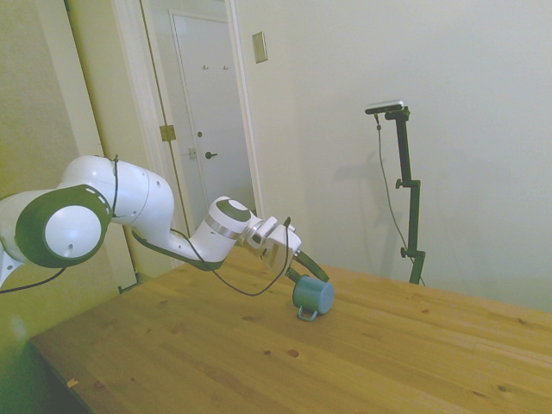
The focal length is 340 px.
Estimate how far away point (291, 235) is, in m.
0.793
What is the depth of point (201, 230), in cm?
79.7
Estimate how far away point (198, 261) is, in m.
0.784
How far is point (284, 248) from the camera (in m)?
0.806
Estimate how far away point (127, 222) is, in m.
0.600
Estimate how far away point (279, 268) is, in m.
0.895
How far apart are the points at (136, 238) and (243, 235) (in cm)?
27.0
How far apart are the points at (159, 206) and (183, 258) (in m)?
0.179
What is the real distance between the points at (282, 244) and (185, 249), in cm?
21.9
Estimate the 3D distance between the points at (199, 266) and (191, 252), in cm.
4.4
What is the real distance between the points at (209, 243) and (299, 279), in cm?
26.1
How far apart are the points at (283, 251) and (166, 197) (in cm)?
31.6
